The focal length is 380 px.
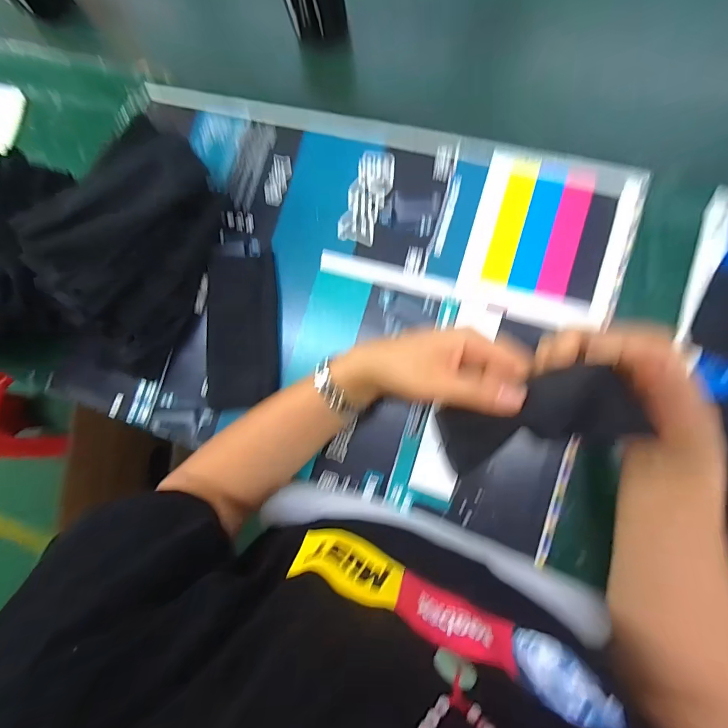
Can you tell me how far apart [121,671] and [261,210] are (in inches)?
15.78

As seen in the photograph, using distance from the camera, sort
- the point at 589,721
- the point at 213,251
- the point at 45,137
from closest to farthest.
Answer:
the point at 589,721 → the point at 213,251 → the point at 45,137

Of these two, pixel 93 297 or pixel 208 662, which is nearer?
pixel 208 662

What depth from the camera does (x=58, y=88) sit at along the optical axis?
1.516 ft

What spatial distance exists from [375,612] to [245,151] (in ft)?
1.505

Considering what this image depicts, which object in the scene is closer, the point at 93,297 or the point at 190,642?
the point at 190,642

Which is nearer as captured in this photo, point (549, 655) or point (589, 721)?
point (589, 721)

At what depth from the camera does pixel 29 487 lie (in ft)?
3.575

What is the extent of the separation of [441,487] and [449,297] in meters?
0.187

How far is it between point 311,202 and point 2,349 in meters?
0.352

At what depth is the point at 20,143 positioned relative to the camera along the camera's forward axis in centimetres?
46.3

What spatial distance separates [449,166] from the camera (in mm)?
400

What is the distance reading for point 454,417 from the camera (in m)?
0.320

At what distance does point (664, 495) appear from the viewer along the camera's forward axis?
275 millimetres

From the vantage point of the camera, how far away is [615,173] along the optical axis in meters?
0.369

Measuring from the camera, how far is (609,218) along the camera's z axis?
374 millimetres

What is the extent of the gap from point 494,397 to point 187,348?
33.0cm

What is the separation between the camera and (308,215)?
419 mm

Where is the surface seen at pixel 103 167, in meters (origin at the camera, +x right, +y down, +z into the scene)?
(-0.233, -0.175, 0.344)

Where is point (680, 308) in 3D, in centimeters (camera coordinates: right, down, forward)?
(29.6, -5.2, 35.9)

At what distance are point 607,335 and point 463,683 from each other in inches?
8.29

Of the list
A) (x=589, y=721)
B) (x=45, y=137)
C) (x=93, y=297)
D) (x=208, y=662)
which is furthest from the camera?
(x=45, y=137)

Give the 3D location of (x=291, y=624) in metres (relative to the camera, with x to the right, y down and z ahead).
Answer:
(-0.037, 0.134, 0.198)
